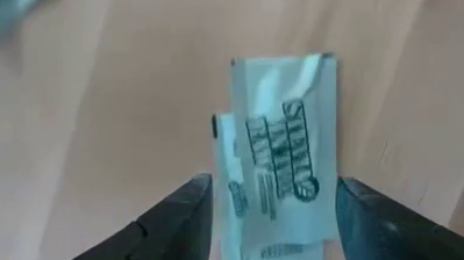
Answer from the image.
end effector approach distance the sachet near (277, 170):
1.5 cm
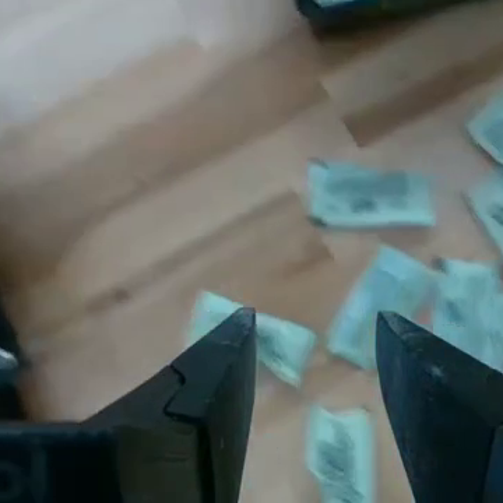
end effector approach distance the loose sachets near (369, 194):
14.0 cm
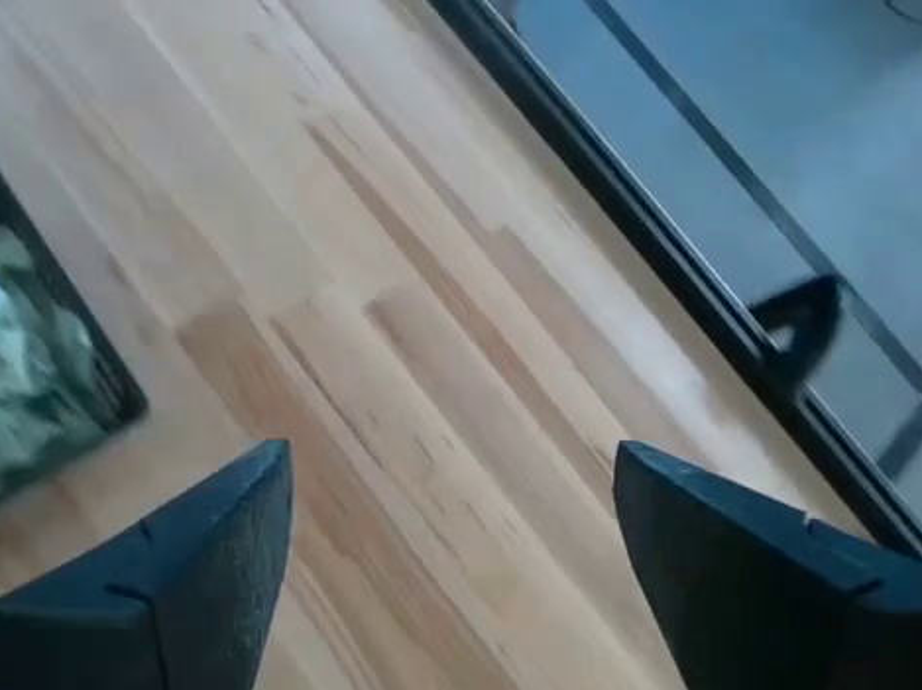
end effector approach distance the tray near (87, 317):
15.5 cm
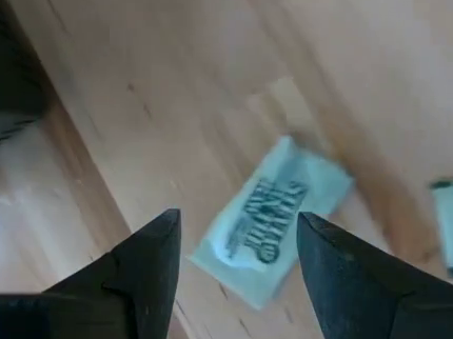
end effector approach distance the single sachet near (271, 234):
1.9 cm
